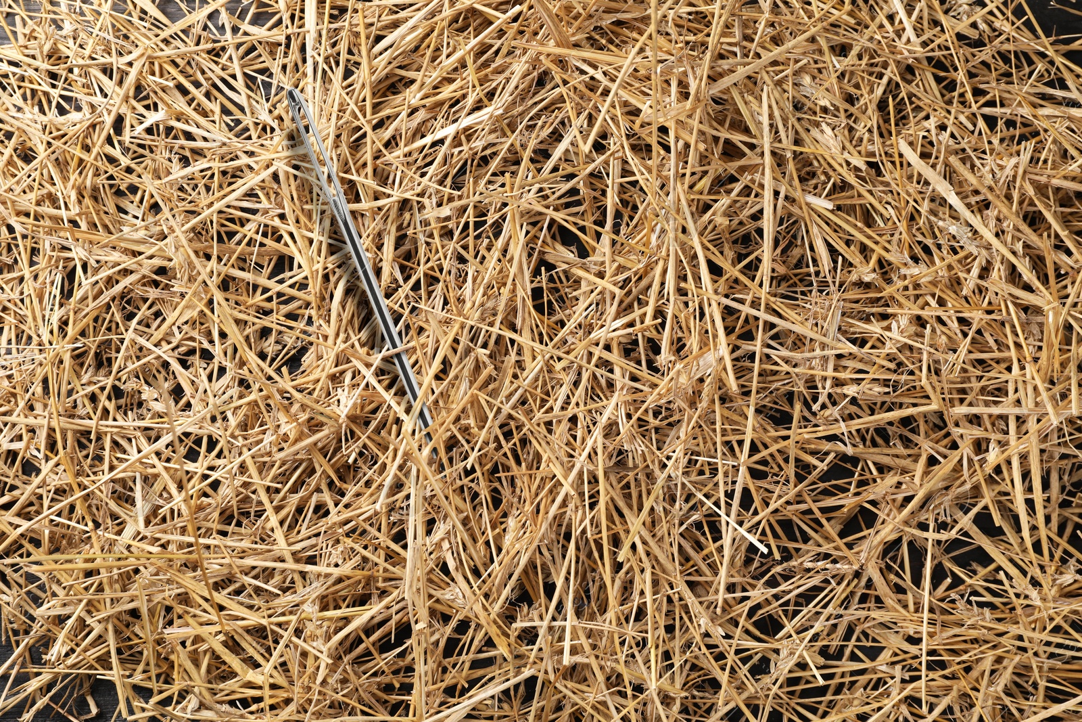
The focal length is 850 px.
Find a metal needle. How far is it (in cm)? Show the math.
Pixel: (357, 250)
Edge pixels: (292, 91), (429, 438)
Apparent size = √((429 - 292)² + (438 - 91)²) = 373 px
Actual size ≈ 12.5 cm
Depth = focal length × actual size / apparent size = 850 × 12.5 / 373 = 28.5 cm
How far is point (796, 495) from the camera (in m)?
0.281
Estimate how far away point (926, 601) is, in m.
0.269
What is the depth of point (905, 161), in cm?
28.8
